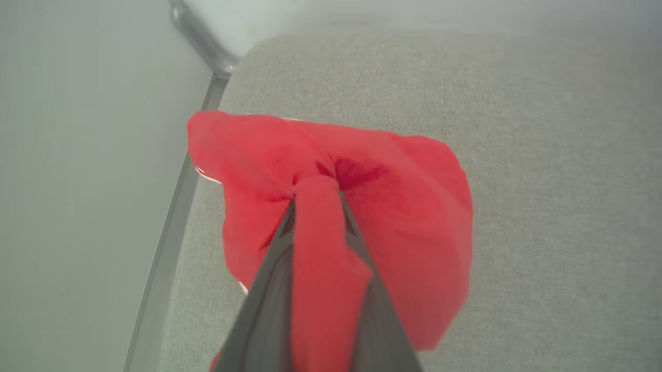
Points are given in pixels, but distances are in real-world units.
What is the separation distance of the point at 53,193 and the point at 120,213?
107 millimetres

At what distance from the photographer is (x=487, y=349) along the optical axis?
0.594ft

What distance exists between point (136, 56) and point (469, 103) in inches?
20.11

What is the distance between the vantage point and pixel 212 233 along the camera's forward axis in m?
0.232

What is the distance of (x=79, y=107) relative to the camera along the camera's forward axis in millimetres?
339

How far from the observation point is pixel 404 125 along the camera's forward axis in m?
0.240

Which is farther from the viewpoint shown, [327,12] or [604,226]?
[327,12]

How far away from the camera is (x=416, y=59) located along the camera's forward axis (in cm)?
26.5

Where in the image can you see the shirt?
(413, 206)

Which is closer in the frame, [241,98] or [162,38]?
[241,98]

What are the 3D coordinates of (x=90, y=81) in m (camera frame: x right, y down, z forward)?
(-0.348, -0.139, 0.348)

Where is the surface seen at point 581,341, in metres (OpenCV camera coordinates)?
(0.186, 0.122, 0.173)

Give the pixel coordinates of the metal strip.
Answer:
[170, 222]

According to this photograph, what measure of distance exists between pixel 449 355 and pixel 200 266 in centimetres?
21.8

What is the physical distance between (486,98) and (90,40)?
51.5 cm

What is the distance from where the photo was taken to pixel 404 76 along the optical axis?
0.847ft

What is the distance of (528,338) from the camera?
0.178 m

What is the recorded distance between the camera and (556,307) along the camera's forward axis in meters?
0.181

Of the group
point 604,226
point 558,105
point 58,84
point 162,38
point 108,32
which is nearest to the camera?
point 604,226
